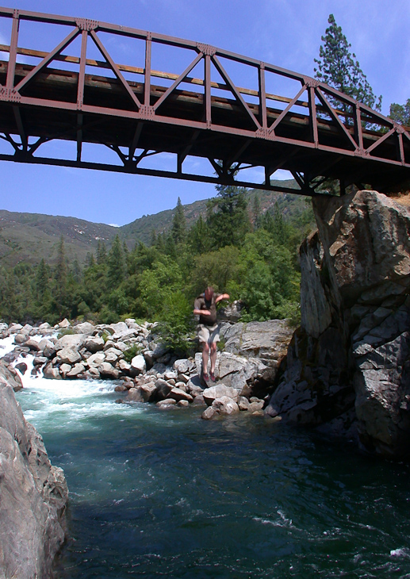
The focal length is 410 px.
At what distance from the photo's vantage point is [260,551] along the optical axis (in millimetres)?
6887

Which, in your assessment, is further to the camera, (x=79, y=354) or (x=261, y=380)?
(x=79, y=354)

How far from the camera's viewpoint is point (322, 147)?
1356cm

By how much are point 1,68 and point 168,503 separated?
1223 centimetres

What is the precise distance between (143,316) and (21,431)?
5916 centimetres

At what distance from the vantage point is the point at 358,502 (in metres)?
8.91

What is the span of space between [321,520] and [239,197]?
5981 cm

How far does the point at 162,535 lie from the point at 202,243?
46.8 metres

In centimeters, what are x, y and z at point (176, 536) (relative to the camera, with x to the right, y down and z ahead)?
(-51, 439, 737)

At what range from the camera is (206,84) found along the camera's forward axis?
40.9 ft

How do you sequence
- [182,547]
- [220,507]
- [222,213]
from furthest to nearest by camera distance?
[222,213]
[220,507]
[182,547]

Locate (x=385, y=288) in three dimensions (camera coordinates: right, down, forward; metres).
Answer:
(5.61, -0.04, 12.91)

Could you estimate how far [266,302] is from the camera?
33094 millimetres

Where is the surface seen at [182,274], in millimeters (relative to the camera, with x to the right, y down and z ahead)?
(-2468, -1630, 46031)

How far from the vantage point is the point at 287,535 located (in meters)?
7.43

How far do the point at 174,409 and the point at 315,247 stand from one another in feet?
31.2

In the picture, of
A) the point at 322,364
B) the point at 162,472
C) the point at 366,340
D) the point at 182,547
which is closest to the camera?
the point at 182,547

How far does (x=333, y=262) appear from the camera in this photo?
13.7m

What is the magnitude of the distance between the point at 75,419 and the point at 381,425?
1161 cm

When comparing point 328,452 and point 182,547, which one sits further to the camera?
point 328,452

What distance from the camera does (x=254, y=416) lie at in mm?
16812

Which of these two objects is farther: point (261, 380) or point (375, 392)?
point (261, 380)

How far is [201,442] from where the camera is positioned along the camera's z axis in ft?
44.0
